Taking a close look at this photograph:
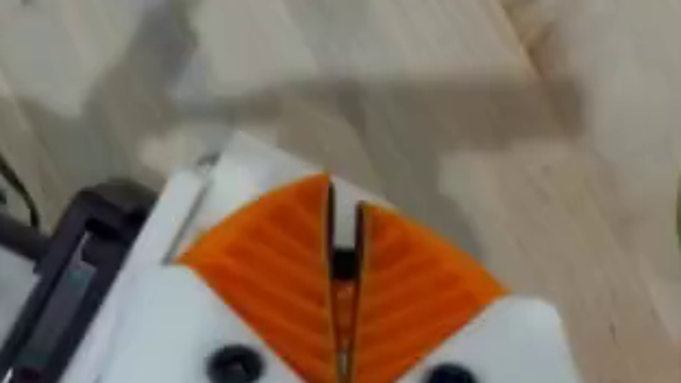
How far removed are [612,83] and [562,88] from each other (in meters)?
0.02

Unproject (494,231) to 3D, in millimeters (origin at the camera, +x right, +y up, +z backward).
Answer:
(75, -19, -391)

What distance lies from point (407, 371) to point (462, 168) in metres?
0.27

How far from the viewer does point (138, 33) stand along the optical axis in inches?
14.97

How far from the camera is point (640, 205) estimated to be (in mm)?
391

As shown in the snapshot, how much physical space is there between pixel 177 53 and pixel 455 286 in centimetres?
27.4

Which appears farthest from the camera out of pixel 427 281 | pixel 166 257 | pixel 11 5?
pixel 11 5

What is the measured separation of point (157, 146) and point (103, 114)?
0.101 feet

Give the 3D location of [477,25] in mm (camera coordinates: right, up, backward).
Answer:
(66, 80, -381)

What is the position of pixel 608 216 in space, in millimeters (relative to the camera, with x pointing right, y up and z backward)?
(130, -12, -391)

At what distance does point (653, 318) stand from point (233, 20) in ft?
0.82

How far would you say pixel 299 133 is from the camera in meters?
0.39

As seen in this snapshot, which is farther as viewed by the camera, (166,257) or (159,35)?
(159,35)

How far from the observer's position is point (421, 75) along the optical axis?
383mm

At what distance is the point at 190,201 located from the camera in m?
0.20

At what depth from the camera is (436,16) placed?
0.38 meters

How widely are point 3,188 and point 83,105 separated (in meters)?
0.06

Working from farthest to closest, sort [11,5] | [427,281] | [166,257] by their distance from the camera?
[11,5], [166,257], [427,281]

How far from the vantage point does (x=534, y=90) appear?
38.5 centimetres

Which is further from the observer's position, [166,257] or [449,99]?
[449,99]

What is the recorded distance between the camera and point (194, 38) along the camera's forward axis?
1.249ft

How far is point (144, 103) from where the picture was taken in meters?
0.38
